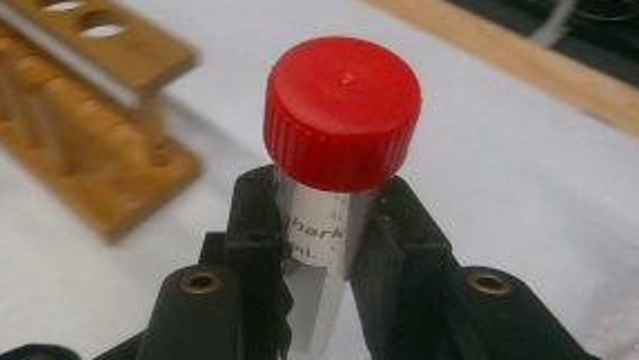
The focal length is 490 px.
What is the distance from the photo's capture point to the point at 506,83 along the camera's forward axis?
377mm

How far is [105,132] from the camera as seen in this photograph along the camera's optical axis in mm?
264

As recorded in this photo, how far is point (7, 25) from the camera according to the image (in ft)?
1.01

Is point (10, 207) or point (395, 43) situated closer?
point (10, 207)

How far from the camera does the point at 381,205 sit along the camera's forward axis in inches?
3.46

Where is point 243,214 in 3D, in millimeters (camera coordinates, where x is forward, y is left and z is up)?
(83, 13, -6)

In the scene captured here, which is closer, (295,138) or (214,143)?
(295,138)

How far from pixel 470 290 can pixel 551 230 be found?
24.5cm

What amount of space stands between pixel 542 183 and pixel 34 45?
336 millimetres

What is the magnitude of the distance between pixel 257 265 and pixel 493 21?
177.3cm

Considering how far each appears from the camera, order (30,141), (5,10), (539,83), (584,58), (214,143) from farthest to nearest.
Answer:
(584,58) > (539,83) > (5,10) > (214,143) > (30,141)

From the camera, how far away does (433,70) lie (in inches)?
14.70

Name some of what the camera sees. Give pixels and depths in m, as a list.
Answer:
- red-capped test tube (332, 216): 0.077 m

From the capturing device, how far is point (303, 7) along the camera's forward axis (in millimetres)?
404

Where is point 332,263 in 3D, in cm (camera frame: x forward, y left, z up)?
(8.7, -0.2, -1.5)

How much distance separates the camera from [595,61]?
5.195 ft

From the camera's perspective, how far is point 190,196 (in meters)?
0.26

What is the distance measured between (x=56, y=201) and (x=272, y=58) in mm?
182
